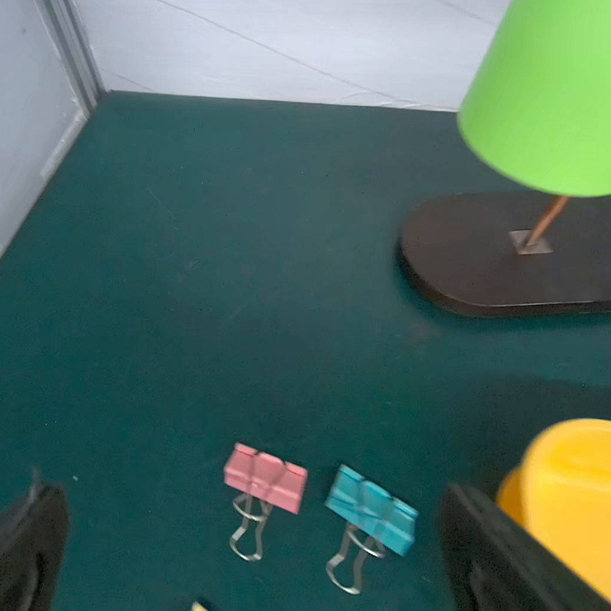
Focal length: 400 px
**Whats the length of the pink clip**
~0.053 m.

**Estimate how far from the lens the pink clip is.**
~0.268 m.

